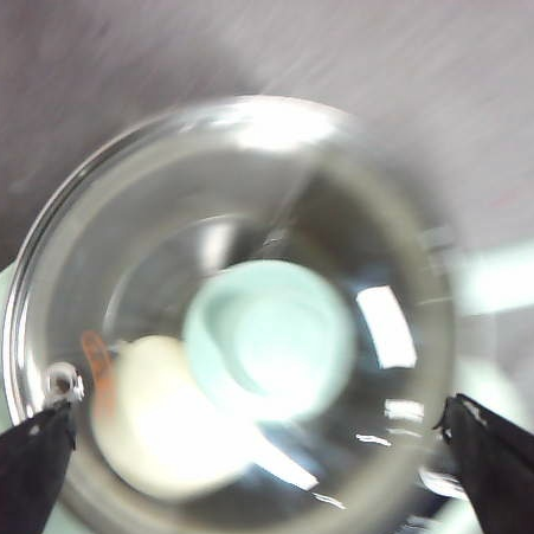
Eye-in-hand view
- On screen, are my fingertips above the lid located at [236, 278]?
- no
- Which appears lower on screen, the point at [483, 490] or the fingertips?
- the point at [483, 490]
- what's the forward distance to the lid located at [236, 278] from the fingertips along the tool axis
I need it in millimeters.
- 42 millimeters
